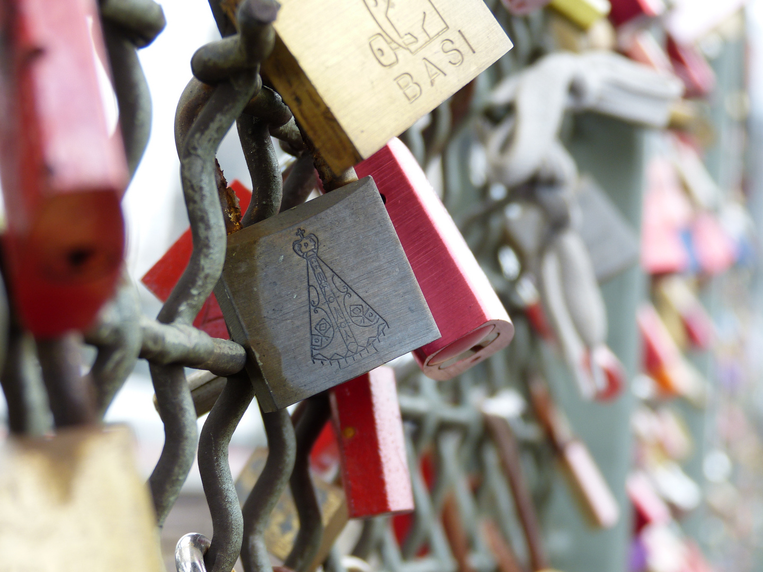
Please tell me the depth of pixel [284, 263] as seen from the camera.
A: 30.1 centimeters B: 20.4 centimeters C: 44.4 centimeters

B

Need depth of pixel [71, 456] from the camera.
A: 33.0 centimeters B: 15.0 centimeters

B

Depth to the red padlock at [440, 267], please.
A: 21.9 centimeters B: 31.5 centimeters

A

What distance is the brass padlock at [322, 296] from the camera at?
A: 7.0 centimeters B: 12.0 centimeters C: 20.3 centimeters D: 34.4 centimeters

C

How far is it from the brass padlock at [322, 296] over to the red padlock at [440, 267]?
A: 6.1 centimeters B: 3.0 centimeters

B

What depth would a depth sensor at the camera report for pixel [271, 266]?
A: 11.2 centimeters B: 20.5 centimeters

B

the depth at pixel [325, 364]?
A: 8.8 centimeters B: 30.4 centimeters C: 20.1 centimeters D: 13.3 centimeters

C

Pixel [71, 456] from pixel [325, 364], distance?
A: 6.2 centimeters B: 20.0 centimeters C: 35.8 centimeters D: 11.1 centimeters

A

